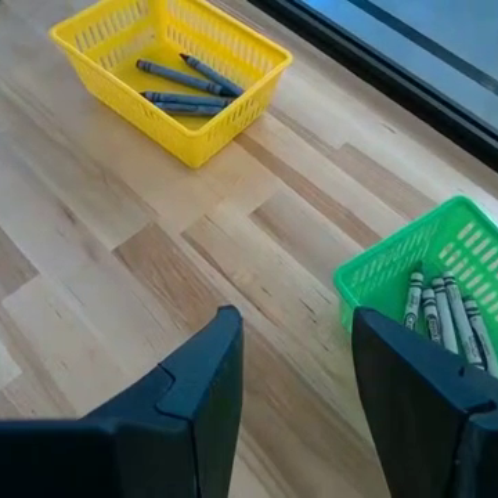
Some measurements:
Question: For the yellow bin @ column 119, row 32 to end up at the stray grey crayon @ column 457, row 309, does it shift right or left?
(A) right
(B) left
Answer: A

Question: To reach the stray grey crayon @ column 457, row 309 in this image, which way should the yellow bin @ column 119, row 32 go vertically?
(A) up
(B) down
Answer: B

Question: If the gripper were moved 20 centimeters forward, would its fingertips stop short of the yellow bin @ column 119, row 32?
(A) No
(B) Yes
Answer: B

